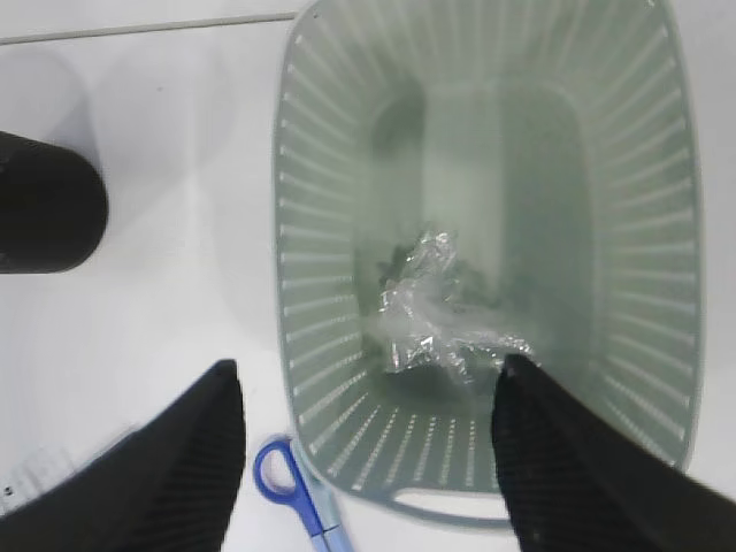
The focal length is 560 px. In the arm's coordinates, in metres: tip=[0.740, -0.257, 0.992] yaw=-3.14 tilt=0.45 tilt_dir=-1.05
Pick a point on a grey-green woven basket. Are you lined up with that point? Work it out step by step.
Grey-green woven basket: pixel (312, 230)
Going straight down, the gripper lands at: (437, 290)
Offset right in the picture ≈ -0.056 m
Offset up in the picture ≈ 0.031 m
Picture right, in the arm's axes = (cos(yaw), sin(yaw)) = (cos(-3.14), sin(-3.14)) = (-1.000, -0.002)
Picture up, in the arm's axes = (-sin(yaw), cos(yaw)) = (0.002, -1.000)
Move = offset right · picture right + offset up · picture up = -0.056 · (-1.000, -0.002) + 0.031 · (0.002, -1.000) = (0.056, -0.031) m
Target = tip + move = (0.740, -0.257) + (0.056, -0.031) = (0.796, -0.288) m
Distance to move = √(0.056² + (-0.031)²) = 0.064 m
Lined up (within 0.02 m)? 0.064 ≥ 0.02, so no
